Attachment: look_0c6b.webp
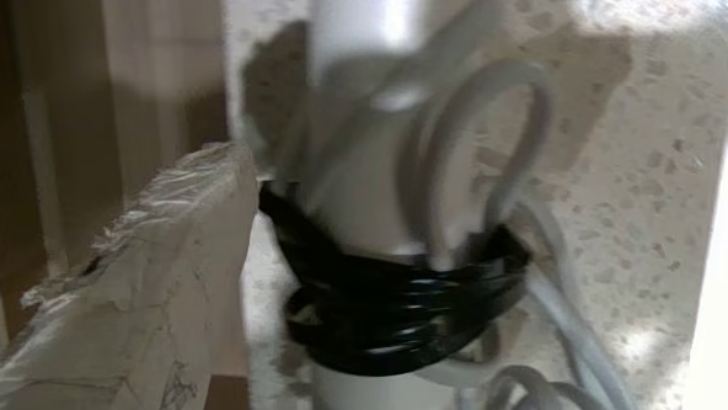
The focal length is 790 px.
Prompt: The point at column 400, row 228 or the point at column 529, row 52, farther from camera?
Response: I think the point at column 529, row 52.

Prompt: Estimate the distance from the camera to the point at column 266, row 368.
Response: About 240 millimeters.

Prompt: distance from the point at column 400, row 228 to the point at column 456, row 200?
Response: Approximately 13 millimeters.

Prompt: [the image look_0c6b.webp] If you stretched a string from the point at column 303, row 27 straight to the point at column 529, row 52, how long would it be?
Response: Approximately 58 millimeters.

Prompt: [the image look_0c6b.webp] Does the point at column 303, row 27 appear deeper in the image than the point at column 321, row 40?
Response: Yep.

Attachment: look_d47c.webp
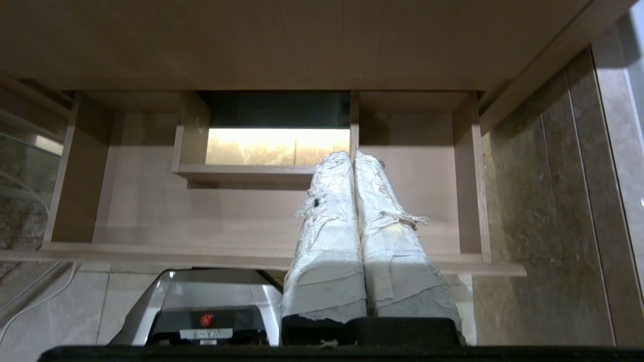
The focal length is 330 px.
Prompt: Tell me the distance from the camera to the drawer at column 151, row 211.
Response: Its depth is about 835 millimeters.

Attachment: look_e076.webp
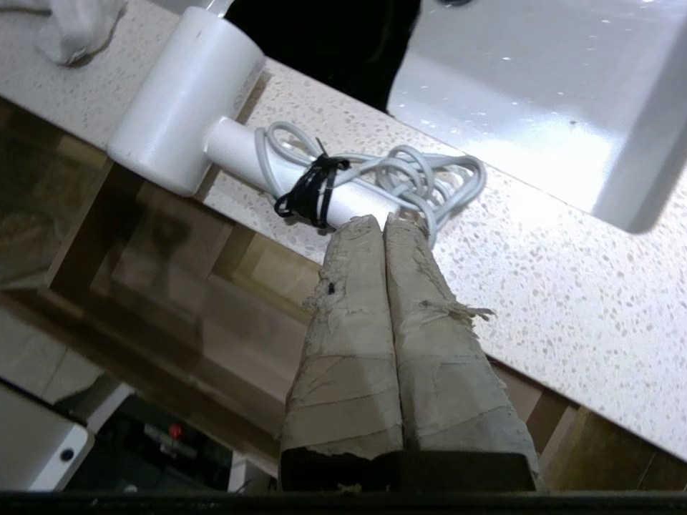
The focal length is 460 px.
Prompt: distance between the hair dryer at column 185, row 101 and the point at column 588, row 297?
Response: Approximately 327 millimeters.

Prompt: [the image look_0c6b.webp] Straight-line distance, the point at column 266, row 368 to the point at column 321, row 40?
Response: 114 millimeters

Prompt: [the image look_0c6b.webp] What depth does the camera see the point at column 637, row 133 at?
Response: 202 millimeters, roughly.

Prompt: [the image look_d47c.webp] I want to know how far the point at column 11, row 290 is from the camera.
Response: That's 1013 millimeters.

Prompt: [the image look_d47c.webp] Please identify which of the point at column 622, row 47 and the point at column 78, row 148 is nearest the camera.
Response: The point at column 622, row 47 is in front.

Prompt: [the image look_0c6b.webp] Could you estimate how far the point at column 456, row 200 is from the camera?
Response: Its depth is about 165 millimeters.

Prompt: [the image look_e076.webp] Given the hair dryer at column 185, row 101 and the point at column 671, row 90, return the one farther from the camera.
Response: The more distant is the point at column 671, row 90.

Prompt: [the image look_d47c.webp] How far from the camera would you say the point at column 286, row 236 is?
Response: Its depth is about 811 millimeters.

